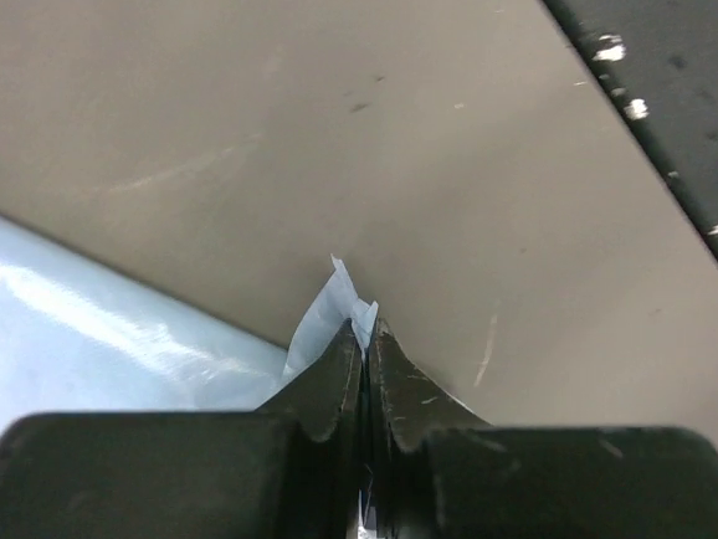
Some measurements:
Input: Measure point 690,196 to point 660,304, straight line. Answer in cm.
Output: 3.5 cm.
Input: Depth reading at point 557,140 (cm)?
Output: 12.8 cm.
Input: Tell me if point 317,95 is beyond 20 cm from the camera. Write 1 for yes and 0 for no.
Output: 0
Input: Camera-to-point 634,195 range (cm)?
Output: 13.4 cm.
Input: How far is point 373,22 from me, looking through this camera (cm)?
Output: 11.8 cm.
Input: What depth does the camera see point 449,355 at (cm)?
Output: 15.7 cm.
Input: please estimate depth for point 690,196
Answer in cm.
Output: 13.3 cm.
